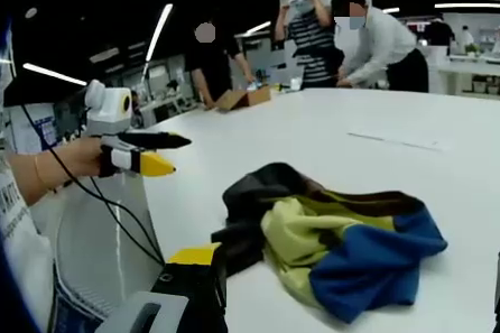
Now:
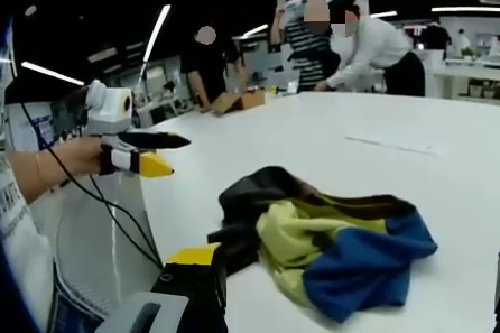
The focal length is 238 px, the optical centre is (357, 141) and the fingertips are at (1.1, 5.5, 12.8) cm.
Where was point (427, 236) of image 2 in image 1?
[437, 234]
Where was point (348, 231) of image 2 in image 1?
[355, 229]
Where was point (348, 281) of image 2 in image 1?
[355, 281]
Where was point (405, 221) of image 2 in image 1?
[413, 218]
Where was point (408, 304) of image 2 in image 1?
[417, 303]
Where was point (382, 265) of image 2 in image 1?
[390, 263]
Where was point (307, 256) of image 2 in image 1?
[314, 254]
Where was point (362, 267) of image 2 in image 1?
[370, 266]
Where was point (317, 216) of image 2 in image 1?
[324, 214]
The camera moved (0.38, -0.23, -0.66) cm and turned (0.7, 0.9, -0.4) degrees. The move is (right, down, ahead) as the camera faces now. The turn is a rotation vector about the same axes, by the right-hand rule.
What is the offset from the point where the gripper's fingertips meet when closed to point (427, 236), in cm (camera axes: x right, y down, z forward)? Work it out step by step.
In image 1: (437, 234)
Lens distortion: too large to triangulate
Depth: about 27.1 cm
Right of the camera: about 8.8 cm
Down from the camera: about 12.0 cm
From the fingertips = (right, down, depth) - fingertips = (8.8, 12.0, 27.1) - (1.1, 5.5, 12.8) = (7.7, 6.5, 14.3) cm
Between the fingers? no
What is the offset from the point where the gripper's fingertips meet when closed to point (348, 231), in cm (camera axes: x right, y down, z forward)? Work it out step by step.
In image 1: (355, 229)
Lens distortion: small
With the camera's turn undone = (355, 229) rotated by (-0.7, -0.9, 0.4) degrees = (351, 232)
Parallax in x = 351 - 348 = 3 px, too small to triangulate
Depth: about 25.2 cm
Right of the camera: about -1.0 cm
Down from the camera: about 10.1 cm
From the fingertips = (right, down, depth) - fingertips = (-1.0, 10.1, 25.2) - (1.1, 5.5, 12.8) = (-2.1, 4.6, 12.4) cm
Between the fingers? no
